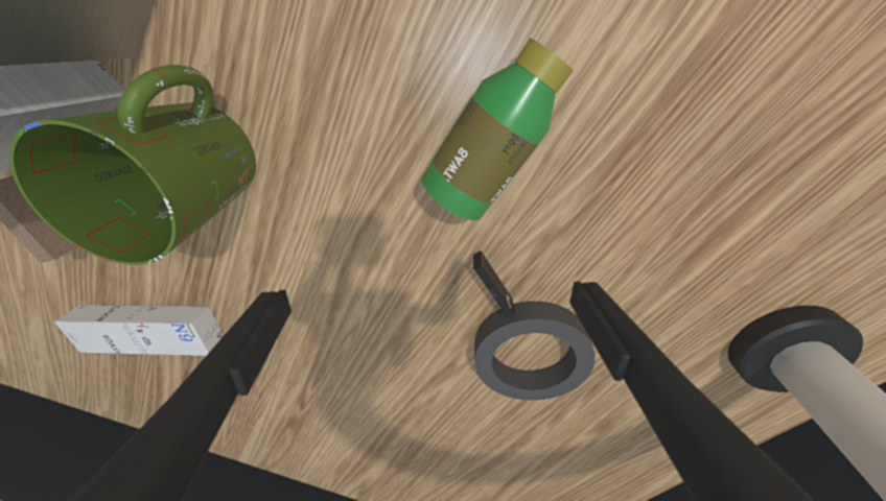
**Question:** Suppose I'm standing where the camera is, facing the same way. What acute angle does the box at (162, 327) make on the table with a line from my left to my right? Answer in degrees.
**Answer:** 3

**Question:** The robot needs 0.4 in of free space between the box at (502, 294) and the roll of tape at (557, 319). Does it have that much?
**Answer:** no

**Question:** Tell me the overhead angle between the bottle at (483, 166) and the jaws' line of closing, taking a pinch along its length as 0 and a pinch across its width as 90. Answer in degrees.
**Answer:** 58

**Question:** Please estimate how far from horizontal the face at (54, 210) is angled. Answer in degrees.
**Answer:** 88

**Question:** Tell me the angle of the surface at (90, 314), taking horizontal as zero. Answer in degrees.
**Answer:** 90

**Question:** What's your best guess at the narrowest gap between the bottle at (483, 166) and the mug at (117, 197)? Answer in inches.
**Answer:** 4.9

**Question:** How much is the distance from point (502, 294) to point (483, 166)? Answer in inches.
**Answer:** 4.7

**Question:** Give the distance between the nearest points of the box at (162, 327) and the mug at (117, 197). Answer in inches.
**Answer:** 5.0

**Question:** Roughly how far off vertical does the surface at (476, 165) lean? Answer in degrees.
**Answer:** 83

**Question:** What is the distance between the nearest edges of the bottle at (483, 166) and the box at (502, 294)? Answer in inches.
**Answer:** 1.7

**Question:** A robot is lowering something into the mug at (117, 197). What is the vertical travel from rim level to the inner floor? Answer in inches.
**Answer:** 3.4

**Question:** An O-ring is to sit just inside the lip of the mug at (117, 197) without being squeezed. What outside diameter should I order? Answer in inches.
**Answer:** 3.0

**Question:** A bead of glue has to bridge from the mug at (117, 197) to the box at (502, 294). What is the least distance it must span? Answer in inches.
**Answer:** 7.1

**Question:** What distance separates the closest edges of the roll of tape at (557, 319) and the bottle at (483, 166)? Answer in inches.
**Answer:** 4.1

